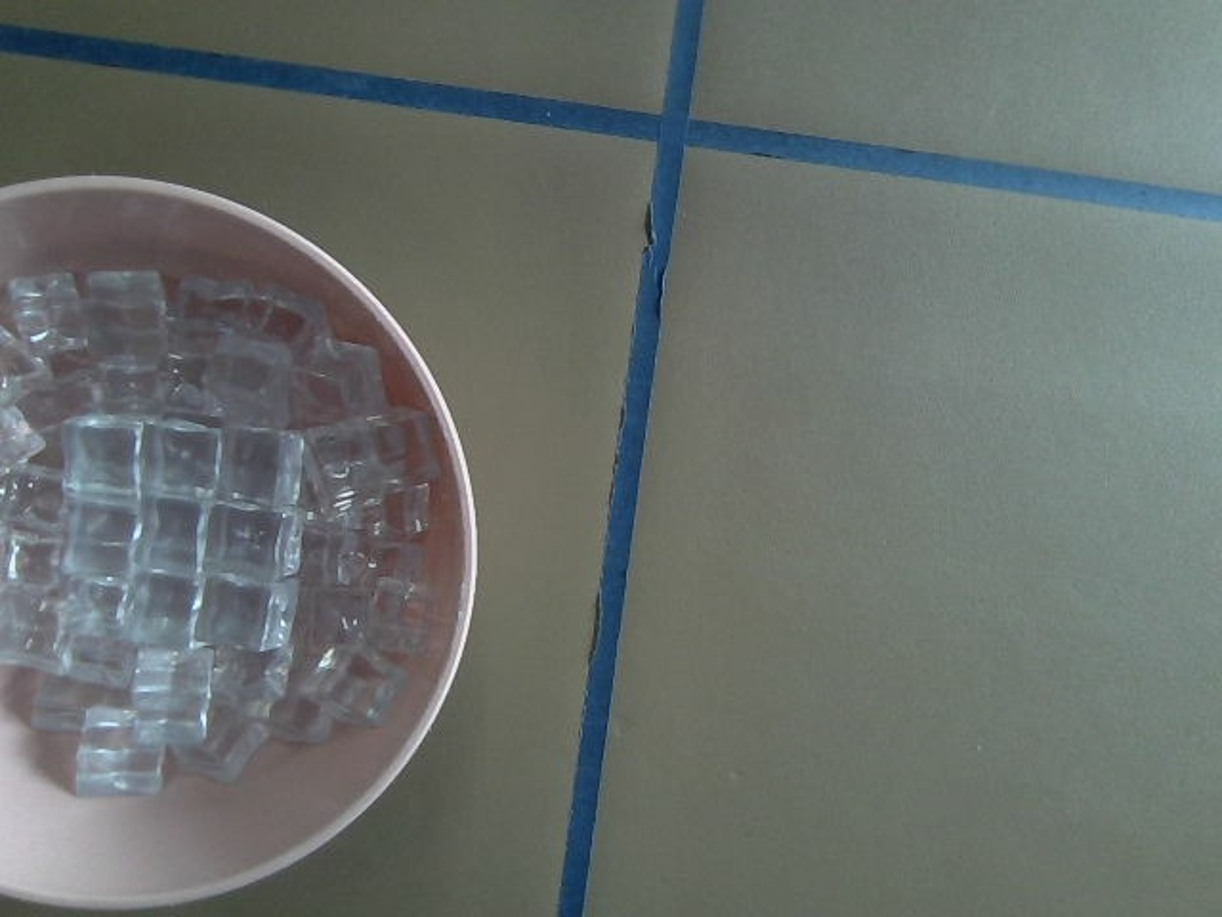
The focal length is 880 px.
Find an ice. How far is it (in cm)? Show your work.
Position in the image: (117, 765)
Endpoints: (119, 707), (119, 793)
Apparent span = 793 - 707 = 86 px
Real span ≈ 2.7 cm
Depth = focal length · real span / apparent span = 880 · 2.7 / 86 = 27.6 cm
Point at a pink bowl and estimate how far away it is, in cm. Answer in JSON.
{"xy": [193, 841], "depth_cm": 26.9}
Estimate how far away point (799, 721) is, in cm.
34.6
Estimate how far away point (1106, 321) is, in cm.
34.2
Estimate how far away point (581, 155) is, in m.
0.334
